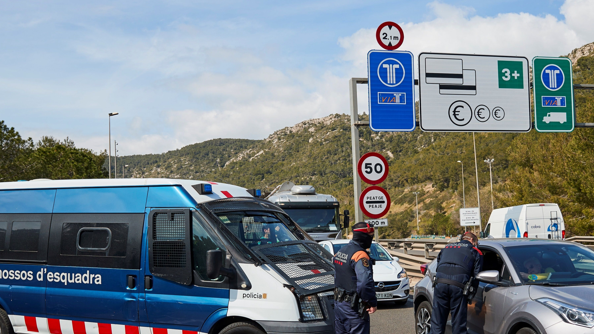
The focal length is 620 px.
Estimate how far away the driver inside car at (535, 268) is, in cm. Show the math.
Opposite edges: (521, 272), (552, 272)
True size ≈ 34.2 cm
Apparent size = 552 - 521 = 31 px
Distance from the camera = focal length · true size / apparent size = 620 · 34.2 / 31 = 684.0 cm
